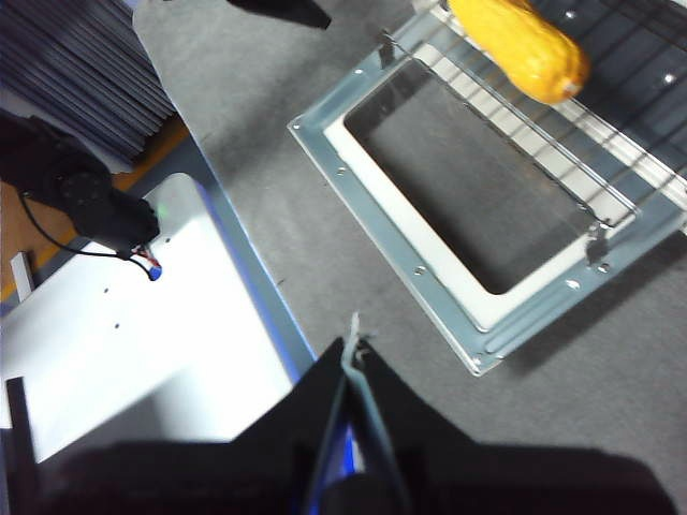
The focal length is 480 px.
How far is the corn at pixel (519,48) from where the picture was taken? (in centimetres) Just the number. 30.7
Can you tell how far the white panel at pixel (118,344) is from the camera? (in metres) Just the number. 0.510
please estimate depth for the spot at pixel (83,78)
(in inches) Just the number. 62.0
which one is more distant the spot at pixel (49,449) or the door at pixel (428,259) spot at pixel (49,449)
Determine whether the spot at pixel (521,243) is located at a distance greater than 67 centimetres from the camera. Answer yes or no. no
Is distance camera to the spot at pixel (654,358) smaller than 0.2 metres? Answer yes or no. no
